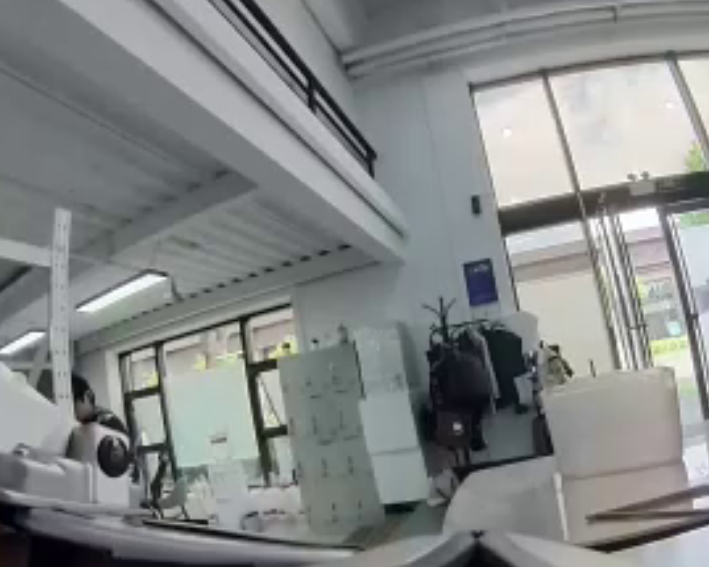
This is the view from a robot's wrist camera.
Is the spot at (546, 117) nearer the camera than the spot at (536, 428) is? Reply YES or NO.

NO

Is the spot at (141, 217) nearer the camera than the spot at (433, 122) is? Reply YES or NO.

YES

Is the spot at (183, 381) nearer the camera than the spot at (420, 296) is? Reply YES or NO.

NO

At what distance from the camera does the spot at (591, 214) appear? In m, please.

3.68 m

How far are the spot at (433, 122) and the spot at (546, 117) from each other? In m, please.

1.32 m

Give me the direct distance from the spot at (141, 217) to the spot at (183, 381). In m, please.

3.03 m

